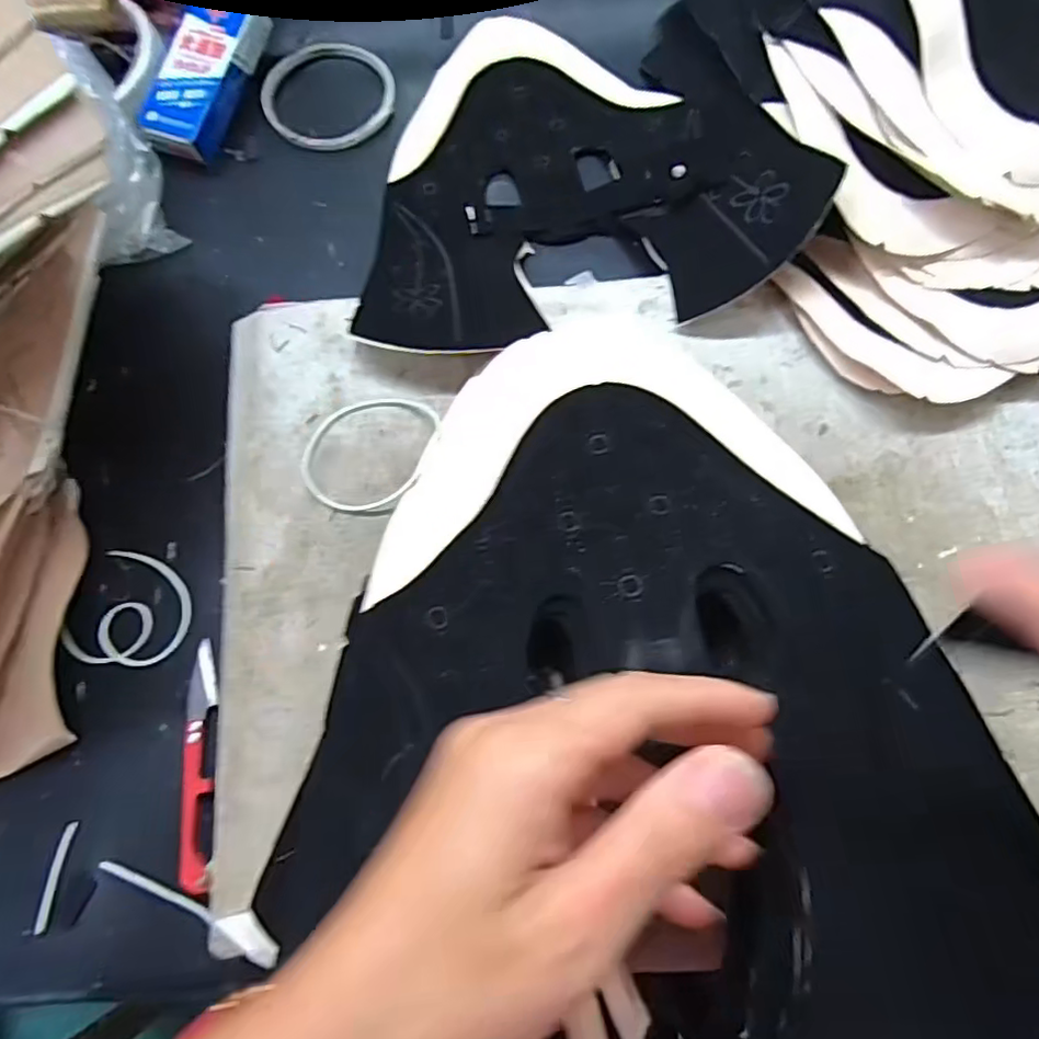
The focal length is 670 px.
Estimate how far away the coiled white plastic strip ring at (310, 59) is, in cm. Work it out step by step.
Opposite edges: (259, 98), (396, 97)
Real size: about 8.8 cm
Size in the image = sqrt((396 - 259)^2 + (98 - 97)^2) = 137 px
Distance = focal length * real size / size in the image = 670 * 8.8 / 137 = 43.0 cm
